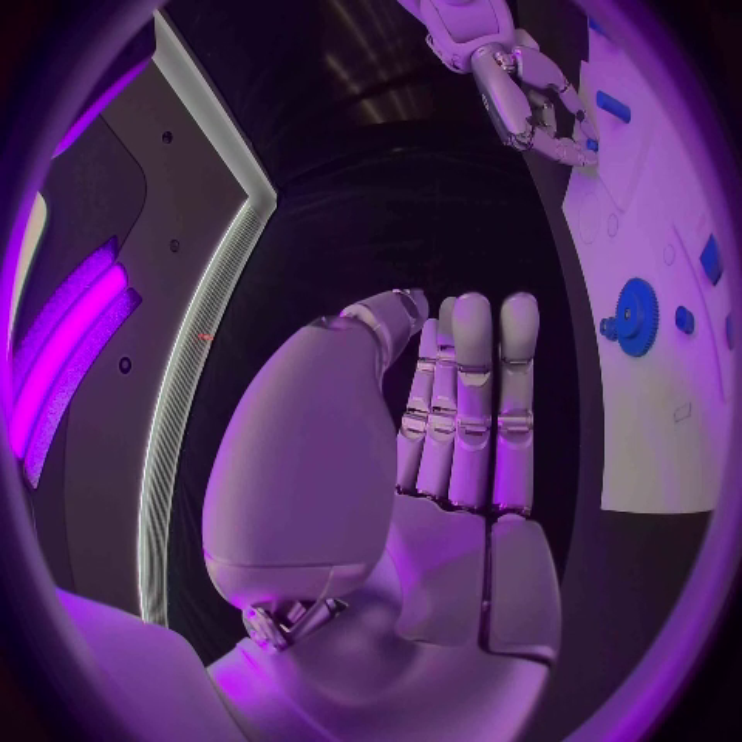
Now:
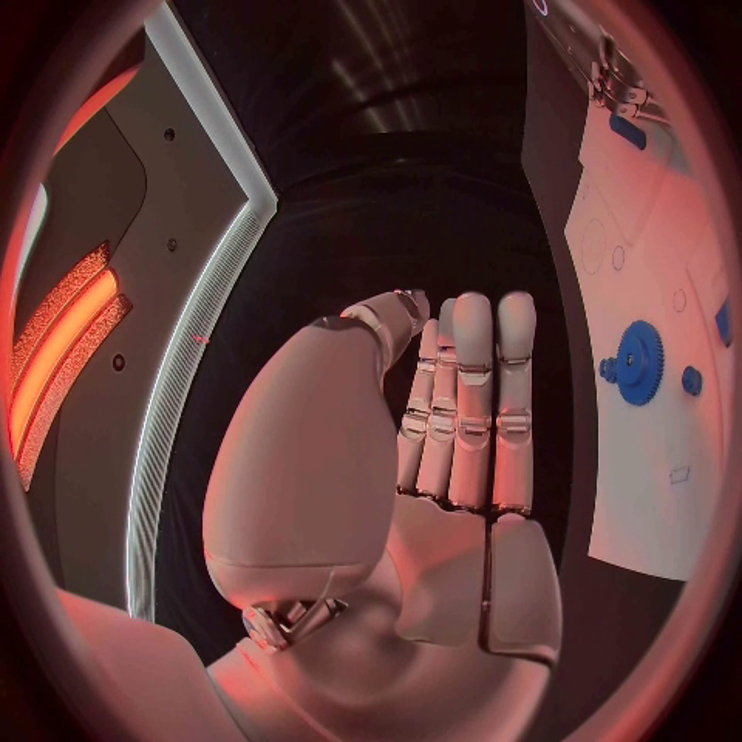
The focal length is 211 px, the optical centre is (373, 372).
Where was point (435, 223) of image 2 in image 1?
[435, 209]
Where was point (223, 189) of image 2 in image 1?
[222, 187]
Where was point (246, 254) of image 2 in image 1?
[248, 251]
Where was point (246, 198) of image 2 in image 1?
[246, 196]
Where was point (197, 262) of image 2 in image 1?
[199, 261]
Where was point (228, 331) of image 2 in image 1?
[232, 327]
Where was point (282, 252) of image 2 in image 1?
[283, 246]
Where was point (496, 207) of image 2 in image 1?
[495, 191]
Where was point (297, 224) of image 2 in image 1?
[298, 218]
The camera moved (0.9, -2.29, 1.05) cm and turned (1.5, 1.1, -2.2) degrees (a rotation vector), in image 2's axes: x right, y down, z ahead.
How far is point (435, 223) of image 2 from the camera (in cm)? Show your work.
Same point in image 1: (435, 209)
Lens distortion: too large to triangulate
Estimated depth ≈ 78.6 cm
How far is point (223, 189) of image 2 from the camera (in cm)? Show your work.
Same point in image 1: (222, 187)
Lens distortion: too large to triangulate
Estimated depth ≈ 114.1 cm
